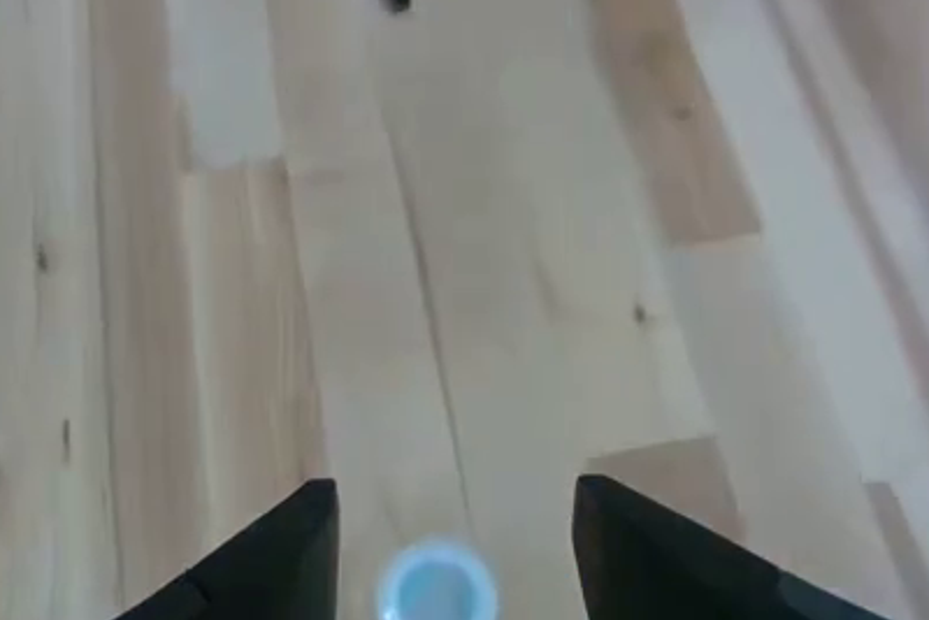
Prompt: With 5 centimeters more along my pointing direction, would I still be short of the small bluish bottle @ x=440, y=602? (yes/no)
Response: Yes

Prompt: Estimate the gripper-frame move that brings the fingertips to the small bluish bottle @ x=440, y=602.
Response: 0.3 centimeters right, then 6.2 centimeters down, then 6.3 centimeters forward

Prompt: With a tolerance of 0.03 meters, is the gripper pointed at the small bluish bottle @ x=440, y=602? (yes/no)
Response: No

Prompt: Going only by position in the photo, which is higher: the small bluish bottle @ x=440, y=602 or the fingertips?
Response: The fingertips

